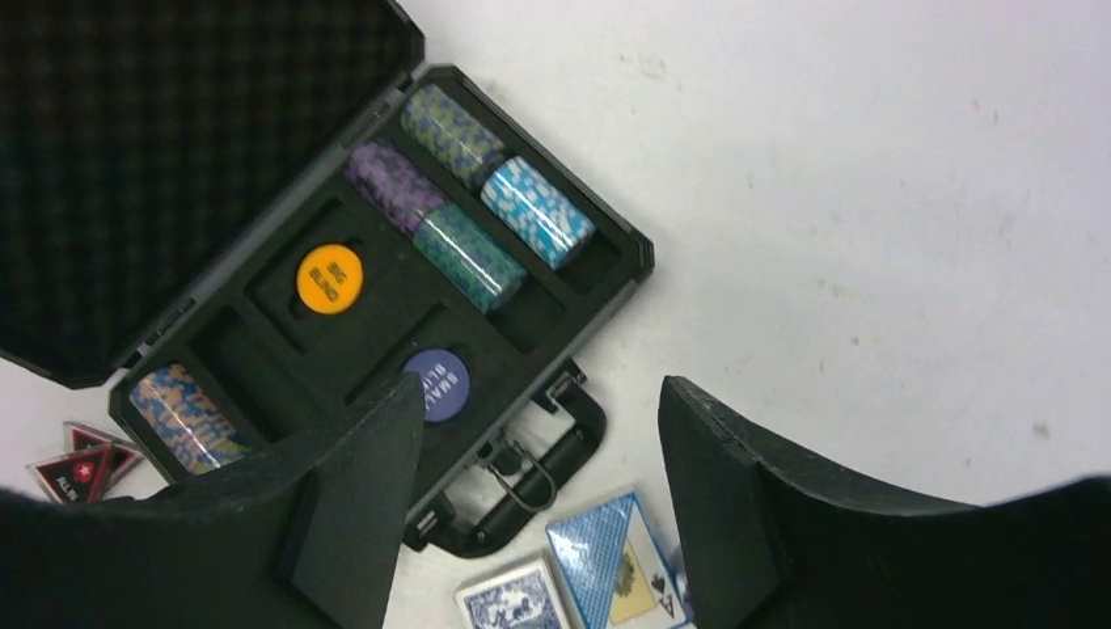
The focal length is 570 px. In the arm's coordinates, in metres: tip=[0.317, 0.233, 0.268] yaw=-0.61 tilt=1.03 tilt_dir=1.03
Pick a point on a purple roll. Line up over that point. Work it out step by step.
Purple roll: pixel (387, 180)
Where the gripper would land: (578, 393)
Gap right in the picture ≈ -0.121 m
Gap up in the picture ≈ 0.135 m
Picture right, in the arm's axes = (cos(yaw), sin(yaw)) = (cos(-0.61), sin(-0.61)) = (0.820, -0.573)
Picture up, in the arm's axes = (-sin(yaw), cos(yaw)) = (0.573, 0.820)
Move = gap right × picture right + gap up × picture up = -0.121 × (0.820, -0.573) + 0.135 × (0.573, 0.820) = (-0.022, 0.180) m
Target = tip + move = (0.317, 0.233) + (-0.022, 0.180) = (0.295, 0.413) m
Distance to move = √((-0.022)² + 0.180²) = 0.181 m
Lined up already (within 0.02 m)? 0.181 ≥ 0.02, so no
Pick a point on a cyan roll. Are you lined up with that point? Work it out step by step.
Cyan roll: pixel (522, 197)
Where the gripper would land: (578, 393)
Gap right in the picture ≈ -0.034 m
Gap up in the picture ≈ 0.122 m
Picture right, in the arm's axes = (cos(yaw), sin(yaw)) = (cos(-0.61), sin(-0.61)) = (0.820, -0.573)
Picture up, in the arm's axes = (-sin(yaw), cos(yaw)) = (0.573, 0.820)
Move = gap right × picture right + gap up × picture up = -0.034 × (0.820, -0.573) + 0.122 × (0.573, 0.820) = (0.042, 0.120) m
Target = tip + move = (0.317, 0.233) + (0.042, 0.120) = (0.359, 0.353) m
Distance to move = √(0.042² + 0.120²) = 0.127 m
Lined up (within 0.02 m)? 0.127 ≥ 0.02, so no
